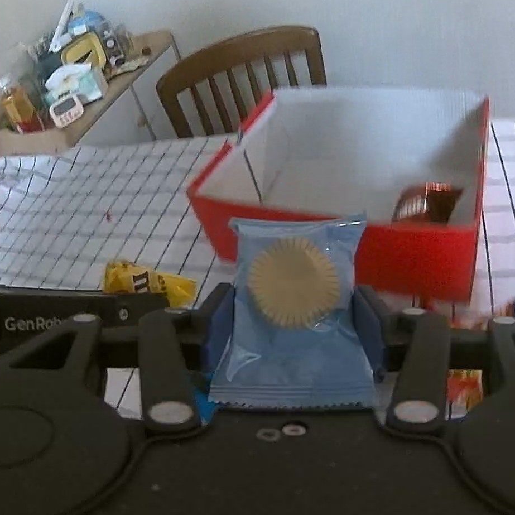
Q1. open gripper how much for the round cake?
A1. about 2.8 cm

